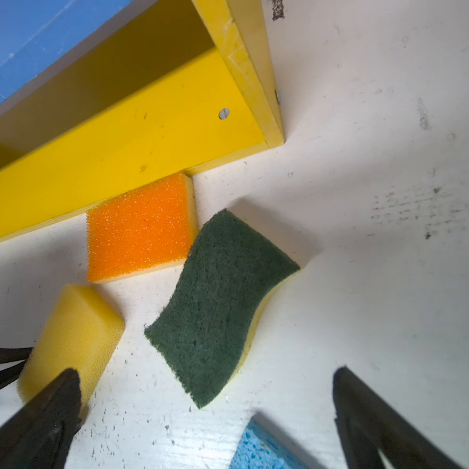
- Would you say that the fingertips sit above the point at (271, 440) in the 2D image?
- Yes.
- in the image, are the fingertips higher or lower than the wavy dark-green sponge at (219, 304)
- Lower.
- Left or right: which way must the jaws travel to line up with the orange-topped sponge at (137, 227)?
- Left.
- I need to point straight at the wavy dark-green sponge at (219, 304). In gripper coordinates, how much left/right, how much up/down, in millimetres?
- 8mm right and 33mm down.
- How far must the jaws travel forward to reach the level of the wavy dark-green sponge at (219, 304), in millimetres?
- 77mm.
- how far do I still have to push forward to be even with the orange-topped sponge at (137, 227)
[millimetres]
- 147mm.
